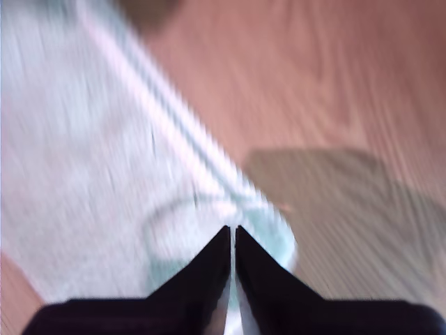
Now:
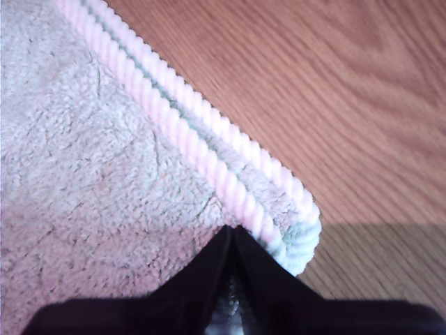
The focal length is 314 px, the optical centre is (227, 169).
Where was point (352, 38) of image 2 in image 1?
[331, 117]
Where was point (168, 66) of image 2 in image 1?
[199, 121]
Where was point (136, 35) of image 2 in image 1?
[174, 91]
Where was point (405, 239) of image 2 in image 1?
[339, 253]
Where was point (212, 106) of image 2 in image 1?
[230, 157]
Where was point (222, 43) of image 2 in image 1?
[241, 107]
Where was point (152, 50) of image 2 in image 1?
[187, 106]
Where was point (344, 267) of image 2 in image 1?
[303, 268]
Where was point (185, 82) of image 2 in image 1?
[212, 136]
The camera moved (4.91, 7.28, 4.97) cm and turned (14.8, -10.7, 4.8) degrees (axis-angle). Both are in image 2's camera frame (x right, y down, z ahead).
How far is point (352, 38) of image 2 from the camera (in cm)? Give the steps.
Same point in image 1: (331, 117)
Lens distortion: small
Without the rotation = (331, 117) rotated by (-14.8, 10.7, -4.8) degrees = (398, 186)
Parallax in y = 186 - 38 = 148 px
Pixels from centre = 186 - 169 = 17 px
Depth = (focal length * move down - pixels from centre * move ahead) / parallax = (314 * 7.28 - 17 * 4.97) / 148 = (2285.92 - 84.49) / 148 = 2201.43 / 148 = 14.9 cm
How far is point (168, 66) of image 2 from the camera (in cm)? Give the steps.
Same point in image 1: (199, 121)
Lens distortion: small
Without the rotation = (199, 121) rotated by (-14.8, 10.7, -4.8) degrees = (258, 203)
Parallax in y = 203 - 66 = 137 px
Pixels from centre = 203 - 169 = 34 px
Depth = (focal length * move down - pixels from centre * move ahead) / parallax = (314 * 7.28 - 34 * 4.97) / 137 = (2285.92 - 168.98) / 137 = 2116.94 / 137 = 15.5 cm
